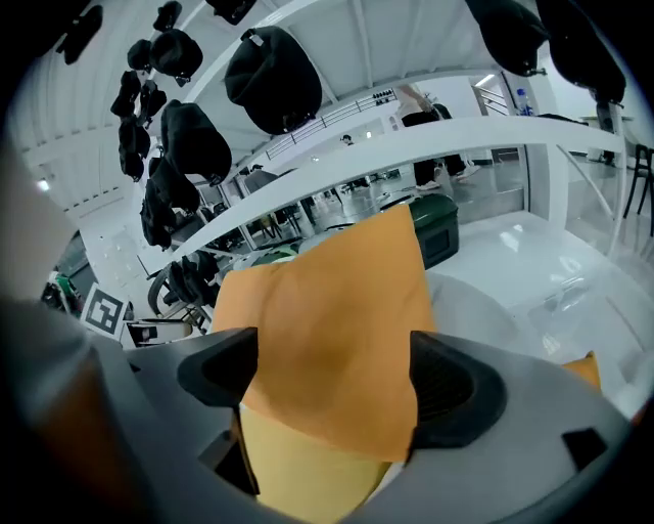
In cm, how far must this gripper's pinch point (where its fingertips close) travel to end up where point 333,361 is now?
9.0

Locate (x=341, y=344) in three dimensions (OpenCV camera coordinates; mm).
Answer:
(17, 101, 167)

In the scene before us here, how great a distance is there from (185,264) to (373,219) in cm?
75.6

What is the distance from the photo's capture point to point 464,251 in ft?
1.757

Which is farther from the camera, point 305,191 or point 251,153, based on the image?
point 251,153

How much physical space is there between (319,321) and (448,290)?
0.656ft

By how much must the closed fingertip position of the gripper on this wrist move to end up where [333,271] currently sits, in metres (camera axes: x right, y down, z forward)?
(0.015, -0.034, 0.106)

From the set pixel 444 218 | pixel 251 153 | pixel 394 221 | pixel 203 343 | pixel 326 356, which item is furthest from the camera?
pixel 251 153

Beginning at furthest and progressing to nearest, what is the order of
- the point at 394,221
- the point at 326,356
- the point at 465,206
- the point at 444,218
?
the point at 465,206
the point at 444,218
the point at 394,221
the point at 326,356

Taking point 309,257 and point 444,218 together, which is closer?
point 309,257

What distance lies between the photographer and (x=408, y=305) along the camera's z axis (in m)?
0.164

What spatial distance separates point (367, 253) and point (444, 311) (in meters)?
0.140

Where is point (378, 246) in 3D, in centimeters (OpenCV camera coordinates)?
(7.0, -1.6, 20.6)

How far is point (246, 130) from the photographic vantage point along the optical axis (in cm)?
55.4

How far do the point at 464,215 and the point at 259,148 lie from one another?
4.214ft

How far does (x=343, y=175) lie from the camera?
0.253 metres

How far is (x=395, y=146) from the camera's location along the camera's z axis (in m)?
0.207

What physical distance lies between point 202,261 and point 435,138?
1.455 metres

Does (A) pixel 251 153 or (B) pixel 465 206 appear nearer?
(B) pixel 465 206

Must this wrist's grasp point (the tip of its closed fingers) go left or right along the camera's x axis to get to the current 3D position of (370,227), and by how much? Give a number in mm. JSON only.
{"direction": "right", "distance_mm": 71}

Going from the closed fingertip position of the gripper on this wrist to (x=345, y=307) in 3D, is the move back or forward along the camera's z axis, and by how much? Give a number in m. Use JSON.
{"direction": "forward", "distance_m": 0.077}

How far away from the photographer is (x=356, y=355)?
6.15 inches

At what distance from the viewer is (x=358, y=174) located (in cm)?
24.5

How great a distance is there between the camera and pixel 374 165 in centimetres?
23.1

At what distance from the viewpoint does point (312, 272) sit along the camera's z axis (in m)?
0.226

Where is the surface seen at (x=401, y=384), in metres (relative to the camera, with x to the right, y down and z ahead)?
(0.079, 0.136, 0.130)

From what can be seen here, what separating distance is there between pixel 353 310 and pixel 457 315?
5.85 inches
